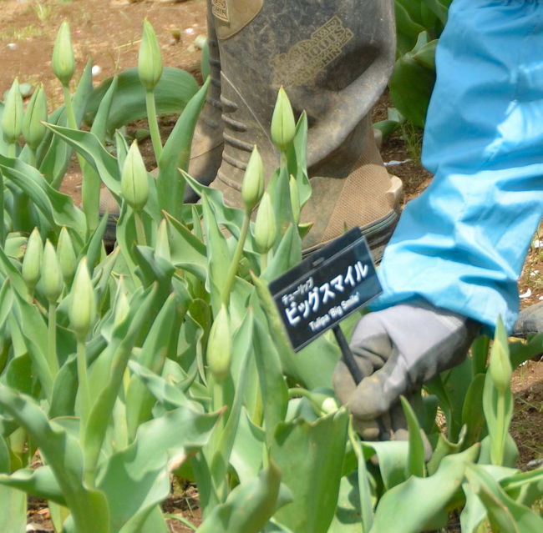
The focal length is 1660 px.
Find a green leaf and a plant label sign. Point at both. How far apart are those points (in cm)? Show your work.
Green leaf: pixel (115, 376), depth ≈ 145.3 cm
Plant label sign: pixel (326, 288), depth ≈ 142.9 cm
Offset in the image plane ≈ 19.9 cm
Depth offset = 145.3 - 142.9 = 2.4 cm
Total distance = sqrt(offset in the image plane^2 + depth offset^2) = sqrt(19.9^2 + 2.4^2) = 20.0 cm
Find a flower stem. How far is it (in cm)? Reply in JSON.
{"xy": [236, 258], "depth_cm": 161.0}
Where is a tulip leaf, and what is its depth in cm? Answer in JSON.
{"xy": [178, 154], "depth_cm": 188.9}
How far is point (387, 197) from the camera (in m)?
2.268
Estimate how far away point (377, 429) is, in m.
1.542
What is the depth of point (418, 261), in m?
1.566
